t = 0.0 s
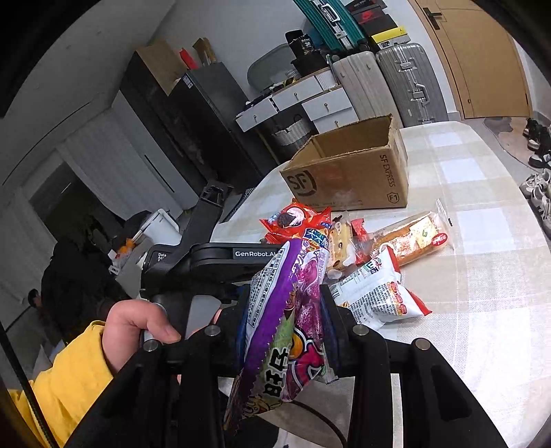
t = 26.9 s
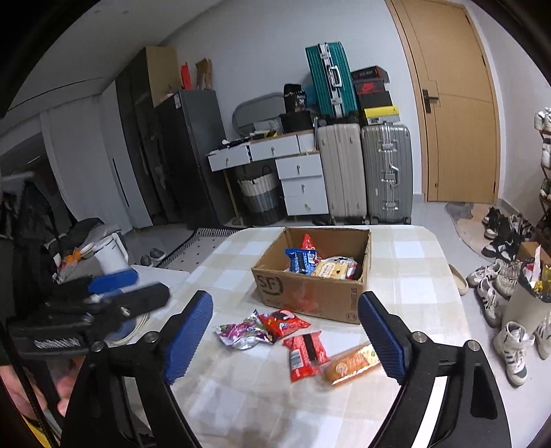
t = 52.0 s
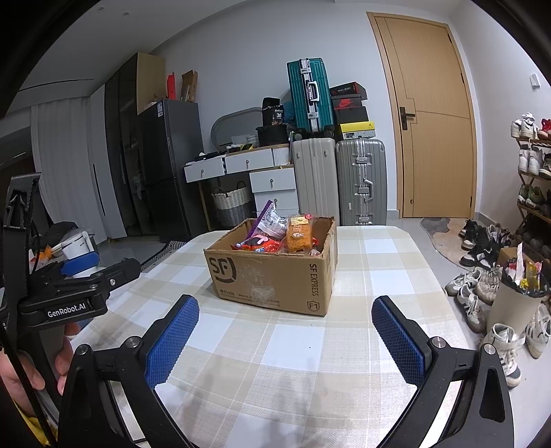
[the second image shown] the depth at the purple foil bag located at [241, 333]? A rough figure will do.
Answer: 0.32 m
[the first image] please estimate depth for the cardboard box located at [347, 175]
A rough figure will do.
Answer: 0.29 m
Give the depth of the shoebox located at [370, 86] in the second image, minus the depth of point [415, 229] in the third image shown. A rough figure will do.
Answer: -0.43 m
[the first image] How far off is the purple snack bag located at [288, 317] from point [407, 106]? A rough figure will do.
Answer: 1.53 m
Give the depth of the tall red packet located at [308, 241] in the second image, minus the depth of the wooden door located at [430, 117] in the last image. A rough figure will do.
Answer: -0.96 m
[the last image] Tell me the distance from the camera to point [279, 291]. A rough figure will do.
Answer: 0.30 m
